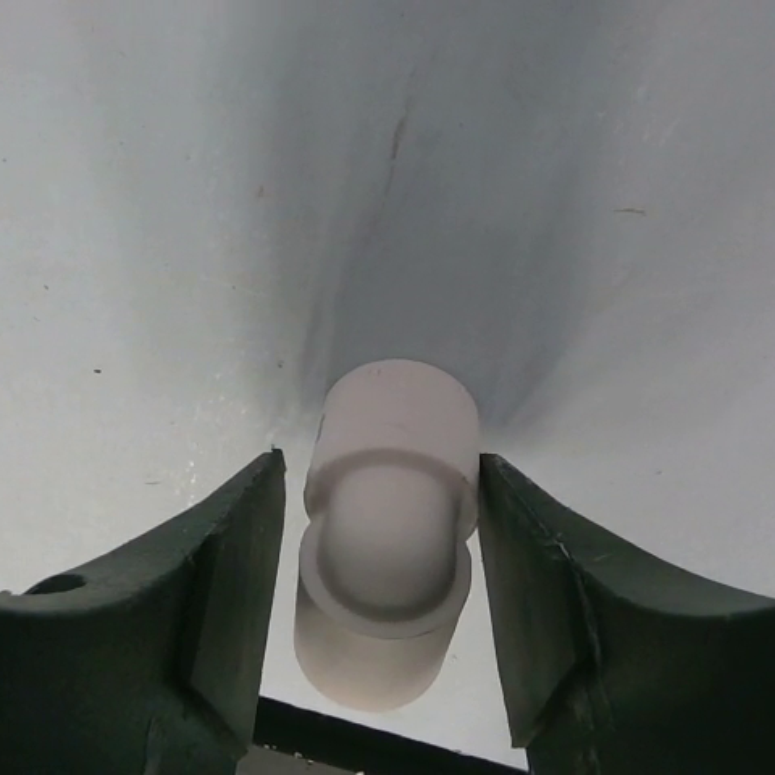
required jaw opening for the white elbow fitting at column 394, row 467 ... 3 cm.
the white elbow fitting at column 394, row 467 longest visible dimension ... 7 cm.
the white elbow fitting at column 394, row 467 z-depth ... 12 cm.
